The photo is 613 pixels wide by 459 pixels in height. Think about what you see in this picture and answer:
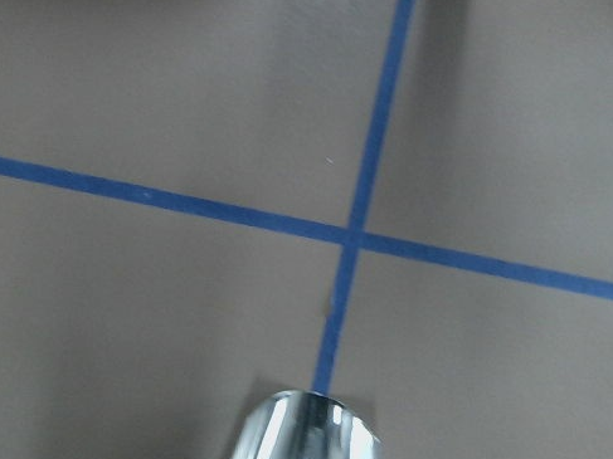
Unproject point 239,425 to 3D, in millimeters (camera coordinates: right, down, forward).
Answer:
(-37, 108, 319)

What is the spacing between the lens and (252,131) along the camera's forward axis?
331mm

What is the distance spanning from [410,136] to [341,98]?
0.045 meters

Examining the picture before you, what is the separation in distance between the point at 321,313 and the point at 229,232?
6.9 cm

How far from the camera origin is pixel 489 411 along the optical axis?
330mm

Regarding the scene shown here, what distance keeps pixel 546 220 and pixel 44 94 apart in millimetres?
295

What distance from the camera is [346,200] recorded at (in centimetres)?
33.2

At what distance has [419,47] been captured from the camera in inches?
13.45

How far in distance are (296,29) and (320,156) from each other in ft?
0.247

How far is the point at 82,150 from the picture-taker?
1.060ft

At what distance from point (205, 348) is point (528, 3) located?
27.6cm

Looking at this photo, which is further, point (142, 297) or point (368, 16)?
point (368, 16)

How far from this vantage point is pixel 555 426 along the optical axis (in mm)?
332

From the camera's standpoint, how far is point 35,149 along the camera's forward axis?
32.1 centimetres

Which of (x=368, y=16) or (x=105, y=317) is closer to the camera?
(x=105, y=317)

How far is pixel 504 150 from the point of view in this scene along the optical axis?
1.119 feet

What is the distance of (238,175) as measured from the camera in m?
0.328

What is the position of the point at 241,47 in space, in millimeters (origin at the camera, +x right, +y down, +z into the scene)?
(-38, -105, 334)

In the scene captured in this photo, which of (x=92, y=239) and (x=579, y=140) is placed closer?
(x=92, y=239)

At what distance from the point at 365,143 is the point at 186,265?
0.123 metres

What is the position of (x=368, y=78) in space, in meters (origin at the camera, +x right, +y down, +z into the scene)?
(0.036, -0.087, 0.338)
